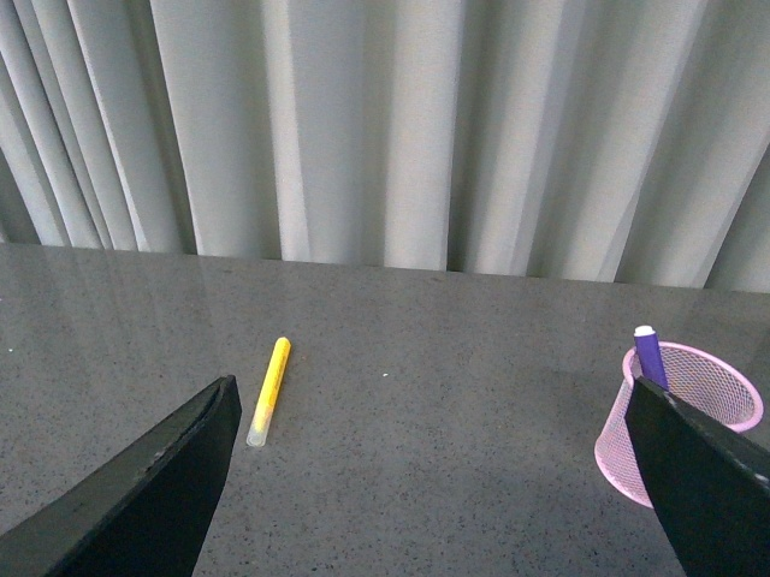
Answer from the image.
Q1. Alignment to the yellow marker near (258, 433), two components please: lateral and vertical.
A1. Just 11.5 cm left and 23.1 cm down.

